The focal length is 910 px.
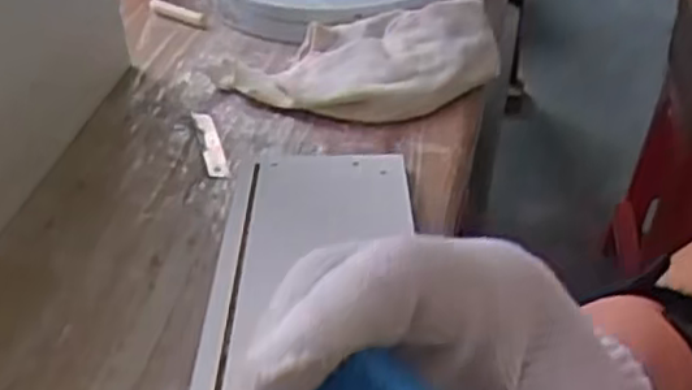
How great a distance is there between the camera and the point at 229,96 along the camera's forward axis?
87.2 cm

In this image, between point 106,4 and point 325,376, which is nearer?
point 325,376

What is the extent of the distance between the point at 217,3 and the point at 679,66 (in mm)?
796

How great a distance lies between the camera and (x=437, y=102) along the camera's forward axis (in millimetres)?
816

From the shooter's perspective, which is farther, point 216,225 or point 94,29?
point 94,29

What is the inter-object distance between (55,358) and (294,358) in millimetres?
439

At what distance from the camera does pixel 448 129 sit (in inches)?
31.18

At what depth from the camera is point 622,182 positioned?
8.342 feet

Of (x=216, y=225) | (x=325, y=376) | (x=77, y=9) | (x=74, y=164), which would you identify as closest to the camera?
(x=325, y=376)

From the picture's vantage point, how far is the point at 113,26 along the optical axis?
95.0 centimetres

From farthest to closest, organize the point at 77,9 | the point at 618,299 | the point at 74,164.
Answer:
the point at 77,9, the point at 74,164, the point at 618,299

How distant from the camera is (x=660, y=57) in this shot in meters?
2.795

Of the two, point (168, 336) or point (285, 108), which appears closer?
point (168, 336)

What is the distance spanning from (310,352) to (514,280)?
6.8 cm

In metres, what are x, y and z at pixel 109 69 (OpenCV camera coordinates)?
(-0.258, -0.137, 0.992)

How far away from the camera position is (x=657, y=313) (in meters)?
0.335

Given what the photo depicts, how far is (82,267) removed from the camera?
26.41 inches

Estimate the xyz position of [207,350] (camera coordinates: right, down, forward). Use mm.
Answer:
(-75, 84, 492)

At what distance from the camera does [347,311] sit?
20.2 centimetres

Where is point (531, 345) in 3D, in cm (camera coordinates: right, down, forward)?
(4.7, 3.8, 23.5)

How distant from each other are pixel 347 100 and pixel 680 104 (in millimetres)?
797

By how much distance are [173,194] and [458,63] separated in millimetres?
279

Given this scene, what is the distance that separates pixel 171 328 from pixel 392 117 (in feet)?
1.007
